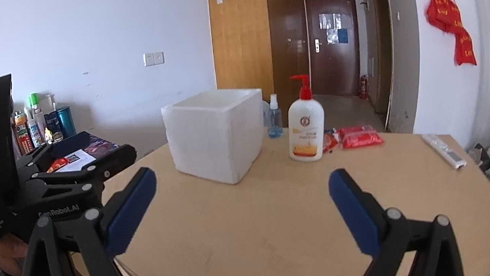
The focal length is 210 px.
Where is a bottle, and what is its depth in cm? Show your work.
Pixel: (306, 113)
Opposite edges: (288, 118), (324, 118)
Size in pixels = 324 − 288 = 36 px
Physical size ≈ 7.9 cm
Depth = focal length × physical size / size in pixels = 210 × 7.9 / 36 = 46.1 cm
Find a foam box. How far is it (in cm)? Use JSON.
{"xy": [214, 130], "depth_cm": 37.6}
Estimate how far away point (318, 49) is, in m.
3.776
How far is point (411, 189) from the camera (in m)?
0.280
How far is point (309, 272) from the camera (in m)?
0.191
